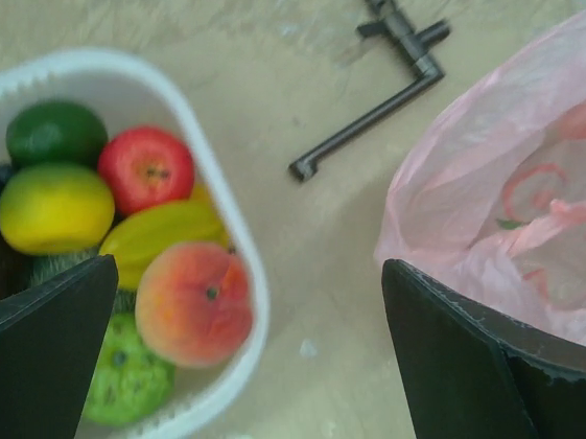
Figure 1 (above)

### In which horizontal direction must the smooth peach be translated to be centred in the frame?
right

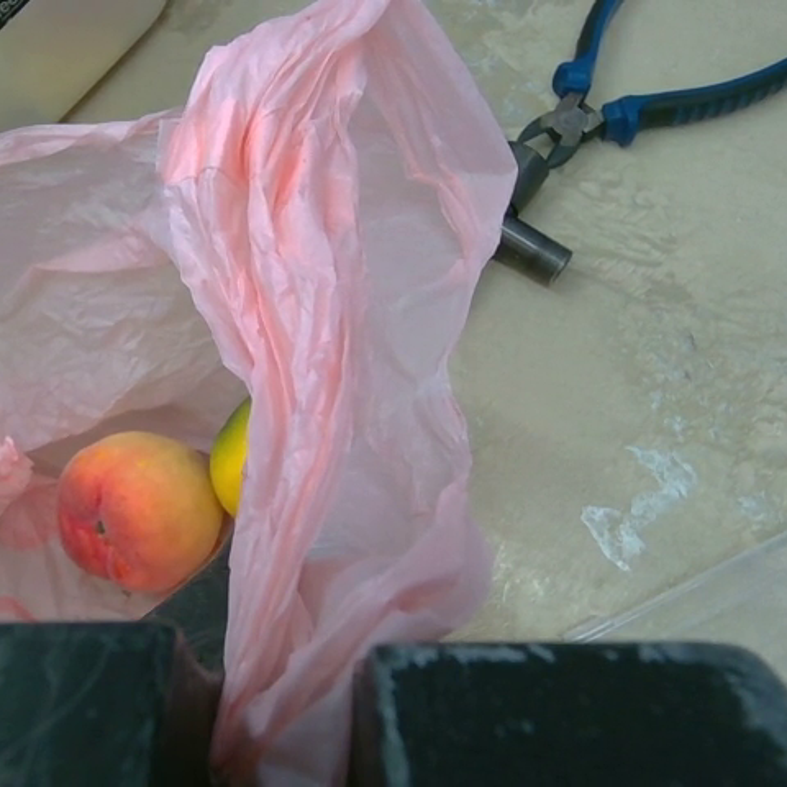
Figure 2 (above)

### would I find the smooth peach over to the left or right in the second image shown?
left

